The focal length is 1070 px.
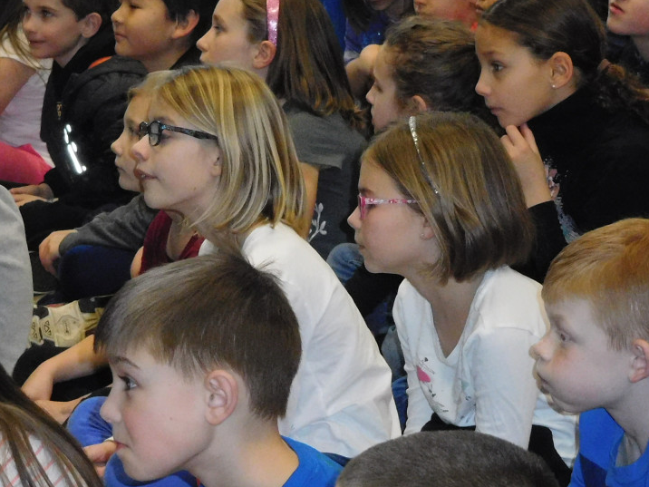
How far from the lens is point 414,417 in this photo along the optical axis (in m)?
2.16

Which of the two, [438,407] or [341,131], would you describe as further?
[341,131]

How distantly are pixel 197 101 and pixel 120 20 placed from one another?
1322 millimetres

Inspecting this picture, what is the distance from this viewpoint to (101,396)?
2.37 metres

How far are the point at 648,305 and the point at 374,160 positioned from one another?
0.67 m

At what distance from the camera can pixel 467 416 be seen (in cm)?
202

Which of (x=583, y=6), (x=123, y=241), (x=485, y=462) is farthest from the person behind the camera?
(x=123, y=241)

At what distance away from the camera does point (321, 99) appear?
117 inches

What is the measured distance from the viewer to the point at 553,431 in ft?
6.70

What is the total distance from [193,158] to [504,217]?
697 mm

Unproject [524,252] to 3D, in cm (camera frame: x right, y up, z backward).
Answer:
(37, -2, -202)

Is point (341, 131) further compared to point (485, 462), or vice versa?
point (341, 131)

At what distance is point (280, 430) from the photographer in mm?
2017

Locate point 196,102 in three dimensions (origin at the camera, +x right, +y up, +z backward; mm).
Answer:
(-275, 303, -2287)

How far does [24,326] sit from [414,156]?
1.22 m

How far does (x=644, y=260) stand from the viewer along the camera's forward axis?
1.57 metres

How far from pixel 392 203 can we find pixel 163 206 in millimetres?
572

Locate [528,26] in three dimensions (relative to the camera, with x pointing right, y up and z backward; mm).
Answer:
(461, 489, -2436)

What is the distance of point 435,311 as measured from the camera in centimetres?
209

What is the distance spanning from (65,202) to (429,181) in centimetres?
178

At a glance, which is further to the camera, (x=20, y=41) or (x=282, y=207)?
(x=20, y=41)

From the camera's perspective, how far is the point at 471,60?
267 cm

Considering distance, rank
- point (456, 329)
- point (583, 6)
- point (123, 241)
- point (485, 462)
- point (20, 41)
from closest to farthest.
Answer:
point (485, 462), point (456, 329), point (583, 6), point (123, 241), point (20, 41)
